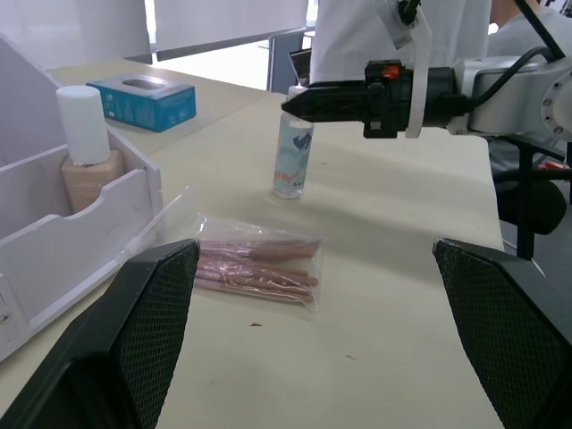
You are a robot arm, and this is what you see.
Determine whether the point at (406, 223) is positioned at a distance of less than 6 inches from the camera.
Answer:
No.
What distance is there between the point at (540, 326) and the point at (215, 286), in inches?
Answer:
Roughly 8.5 inches.
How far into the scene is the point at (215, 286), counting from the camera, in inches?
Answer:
Roughly 10.0 inches.
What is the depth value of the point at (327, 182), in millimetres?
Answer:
Roughly 403 millimetres.
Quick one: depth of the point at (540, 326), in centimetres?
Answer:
Roughly 6.1 centimetres.
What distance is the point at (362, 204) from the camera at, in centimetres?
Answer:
Roughly 36.9 centimetres.
